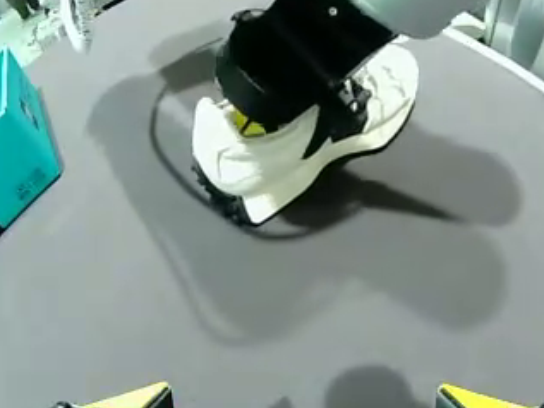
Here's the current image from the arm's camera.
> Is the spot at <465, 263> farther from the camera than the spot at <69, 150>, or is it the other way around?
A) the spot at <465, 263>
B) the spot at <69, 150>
B
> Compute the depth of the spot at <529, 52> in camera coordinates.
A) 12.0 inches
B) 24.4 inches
B
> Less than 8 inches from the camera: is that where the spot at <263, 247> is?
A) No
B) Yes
A
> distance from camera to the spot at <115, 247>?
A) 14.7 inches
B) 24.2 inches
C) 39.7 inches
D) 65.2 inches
A
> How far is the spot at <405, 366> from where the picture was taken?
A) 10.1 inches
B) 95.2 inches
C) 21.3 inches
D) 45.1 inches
A
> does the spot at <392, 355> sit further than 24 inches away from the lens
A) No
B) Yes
A
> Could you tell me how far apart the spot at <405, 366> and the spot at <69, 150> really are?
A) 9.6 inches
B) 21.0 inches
B
